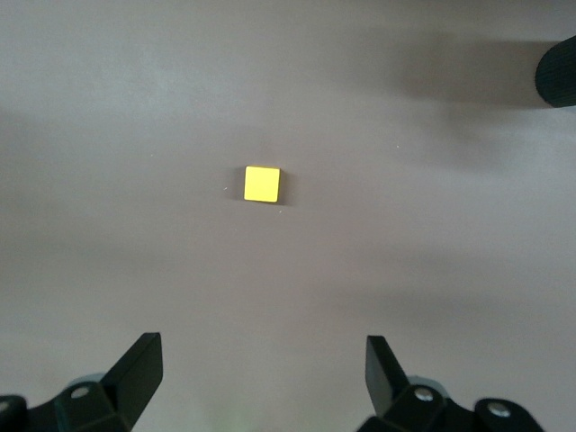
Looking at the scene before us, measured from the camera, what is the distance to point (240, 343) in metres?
0.619

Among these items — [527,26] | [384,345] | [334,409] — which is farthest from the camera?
[334,409]

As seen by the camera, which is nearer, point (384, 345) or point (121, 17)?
point (384, 345)

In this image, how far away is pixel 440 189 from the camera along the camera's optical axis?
1.839 feet

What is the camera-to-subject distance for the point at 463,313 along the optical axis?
598 millimetres

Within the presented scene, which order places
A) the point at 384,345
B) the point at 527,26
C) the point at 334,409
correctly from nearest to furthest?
1. the point at 384,345
2. the point at 527,26
3. the point at 334,409

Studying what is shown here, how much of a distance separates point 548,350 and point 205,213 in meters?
0.643

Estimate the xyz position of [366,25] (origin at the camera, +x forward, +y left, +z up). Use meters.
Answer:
(0.518, -0.114, 0.287)

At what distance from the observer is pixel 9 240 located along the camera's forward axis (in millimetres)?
592

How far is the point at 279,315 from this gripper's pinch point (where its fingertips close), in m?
0.457

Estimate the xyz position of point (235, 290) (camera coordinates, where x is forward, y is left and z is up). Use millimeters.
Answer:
(600, 95, -126)

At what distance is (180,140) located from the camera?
55.5cm

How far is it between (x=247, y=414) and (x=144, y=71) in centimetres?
62.2

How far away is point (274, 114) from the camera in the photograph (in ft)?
1.787

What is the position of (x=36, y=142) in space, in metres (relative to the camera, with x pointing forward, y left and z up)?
(0.560, 0.412, 0.122)

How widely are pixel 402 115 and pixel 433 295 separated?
12.02 inches

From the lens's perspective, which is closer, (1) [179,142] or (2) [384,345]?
(2) [384,345]

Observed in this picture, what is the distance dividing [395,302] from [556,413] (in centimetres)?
37.0

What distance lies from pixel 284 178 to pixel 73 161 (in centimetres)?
34.7

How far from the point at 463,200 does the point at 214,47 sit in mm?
460

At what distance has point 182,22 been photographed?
20.56 inches

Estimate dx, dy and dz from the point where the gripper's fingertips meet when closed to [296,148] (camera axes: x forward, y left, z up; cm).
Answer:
(39.0, -2.1, 16.8)

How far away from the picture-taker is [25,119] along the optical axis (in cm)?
55.4

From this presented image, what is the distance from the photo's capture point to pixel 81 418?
3.79 inches

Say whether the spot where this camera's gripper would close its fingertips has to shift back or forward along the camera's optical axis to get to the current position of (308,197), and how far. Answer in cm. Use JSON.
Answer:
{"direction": "forward", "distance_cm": 40.4}

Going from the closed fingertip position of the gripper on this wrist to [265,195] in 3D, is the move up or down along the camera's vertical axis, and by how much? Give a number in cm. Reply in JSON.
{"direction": "up", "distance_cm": 9.2}

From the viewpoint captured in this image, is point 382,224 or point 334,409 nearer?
point 382,224
